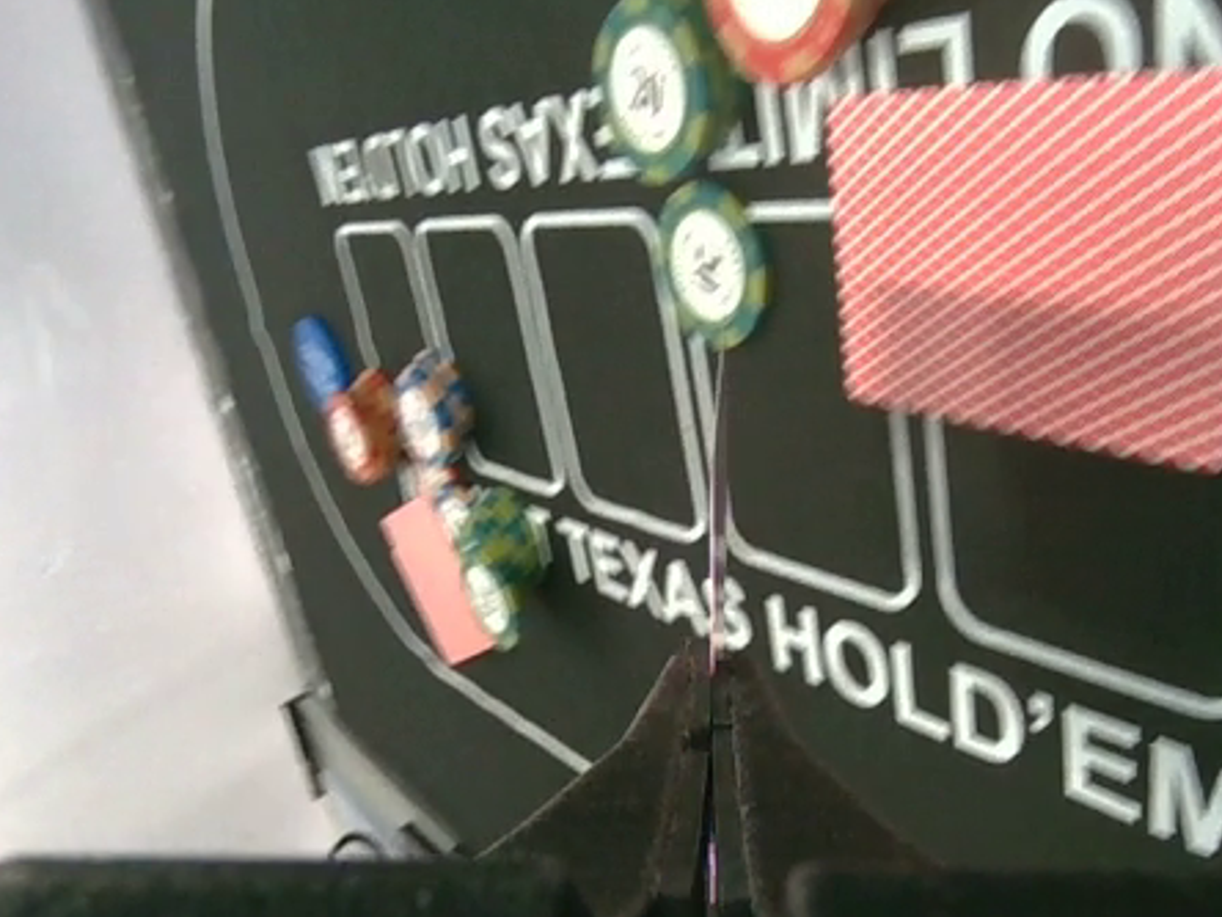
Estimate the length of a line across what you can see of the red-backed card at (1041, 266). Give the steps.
Actual size ~ 6.4 cm
Opposite edges: (1041, 81), (1041, 439)
Size in the image = 439 - 81 = 358 px
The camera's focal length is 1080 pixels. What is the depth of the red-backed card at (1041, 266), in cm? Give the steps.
Distance from the camera = focal length * actual size / size in the image = 1080 * 6.4 / 358 = 19.3 cm
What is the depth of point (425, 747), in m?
0.62
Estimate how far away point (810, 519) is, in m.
0.27
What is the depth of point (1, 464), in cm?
70.3
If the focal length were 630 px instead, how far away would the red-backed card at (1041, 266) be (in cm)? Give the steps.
Distance from the camera = focal length * actual size / size in the image = 630 * 6.4 / 358 = 11.3 cm
